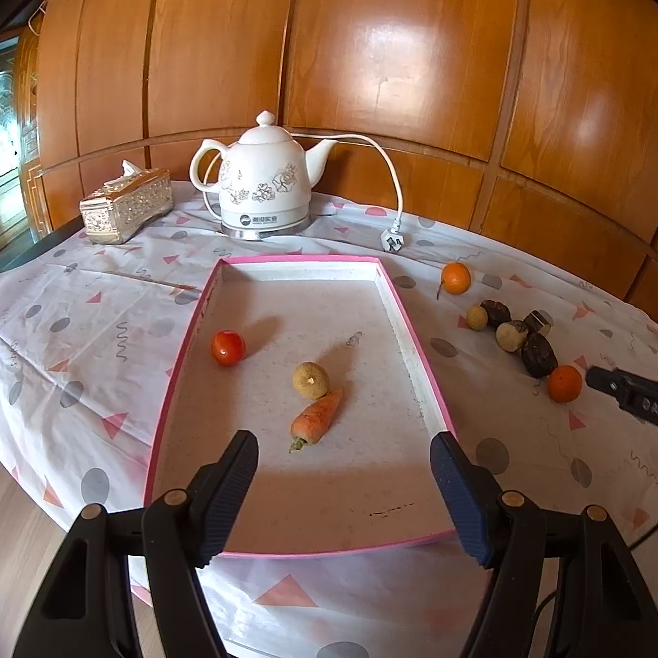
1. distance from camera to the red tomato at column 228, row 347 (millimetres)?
about 233 millimetres
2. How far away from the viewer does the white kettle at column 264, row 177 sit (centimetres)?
about 37.6 centimetres
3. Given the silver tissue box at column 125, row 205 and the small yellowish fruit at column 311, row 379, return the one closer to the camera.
the small yellowish fruit
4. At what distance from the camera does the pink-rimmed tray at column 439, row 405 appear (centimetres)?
about 20.5 centimetres
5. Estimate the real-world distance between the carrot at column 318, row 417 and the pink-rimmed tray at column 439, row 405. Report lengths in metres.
about 0.083 metres
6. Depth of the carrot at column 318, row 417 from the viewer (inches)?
about 7.8 inches
